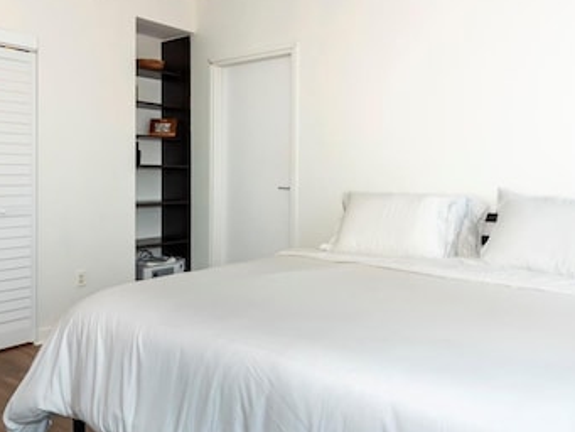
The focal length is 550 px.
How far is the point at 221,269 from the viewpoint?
7.85ft

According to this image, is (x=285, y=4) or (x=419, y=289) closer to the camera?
(x=419, y=289)

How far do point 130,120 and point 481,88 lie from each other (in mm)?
2500

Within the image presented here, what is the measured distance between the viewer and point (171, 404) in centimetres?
161

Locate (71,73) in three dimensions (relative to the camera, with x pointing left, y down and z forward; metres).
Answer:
(1.46, -0.97, 3.70)

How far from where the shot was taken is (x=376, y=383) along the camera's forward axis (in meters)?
1.22

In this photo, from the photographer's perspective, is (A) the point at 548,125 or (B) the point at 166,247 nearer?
(A) the point at 548,125

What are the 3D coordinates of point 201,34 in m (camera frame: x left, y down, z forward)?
(0.70, -1.49, 4.45)

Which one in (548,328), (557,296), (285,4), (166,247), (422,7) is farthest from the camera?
(166,247)

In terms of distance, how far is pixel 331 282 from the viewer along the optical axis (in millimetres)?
2143

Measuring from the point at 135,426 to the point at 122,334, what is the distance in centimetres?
27

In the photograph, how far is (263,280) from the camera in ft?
7.01

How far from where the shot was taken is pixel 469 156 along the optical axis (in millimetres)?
3032

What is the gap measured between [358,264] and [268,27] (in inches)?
84.6

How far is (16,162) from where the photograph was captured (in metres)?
3.44

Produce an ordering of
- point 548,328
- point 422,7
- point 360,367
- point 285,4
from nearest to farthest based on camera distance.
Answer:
point 360,367, point 548,328, point 422,7, point 285,4

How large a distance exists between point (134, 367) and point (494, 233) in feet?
5.54

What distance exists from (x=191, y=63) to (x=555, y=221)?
3248 millimetres

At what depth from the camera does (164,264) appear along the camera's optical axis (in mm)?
4423

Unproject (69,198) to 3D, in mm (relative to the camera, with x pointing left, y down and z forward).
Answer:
(1472, -126, 3764)

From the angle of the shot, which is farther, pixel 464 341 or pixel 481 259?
pixel 481 259

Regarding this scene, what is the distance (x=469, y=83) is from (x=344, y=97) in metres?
0.85

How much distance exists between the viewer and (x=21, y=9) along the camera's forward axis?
3407 mm
